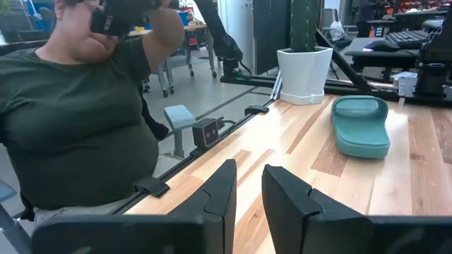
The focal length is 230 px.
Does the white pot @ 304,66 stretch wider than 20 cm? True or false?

false

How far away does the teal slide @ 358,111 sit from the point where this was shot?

It's about 50.3 cm away.

